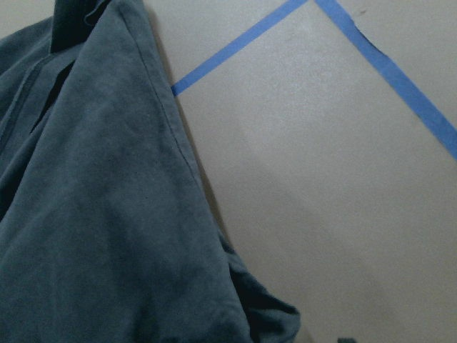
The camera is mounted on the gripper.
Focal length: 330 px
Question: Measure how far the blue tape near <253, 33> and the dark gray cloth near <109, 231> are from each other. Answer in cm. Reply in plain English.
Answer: Approximately 16.1 centimetres.

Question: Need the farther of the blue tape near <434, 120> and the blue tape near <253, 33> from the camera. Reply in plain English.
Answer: The blue tape near <253, 33> is the more distant one.

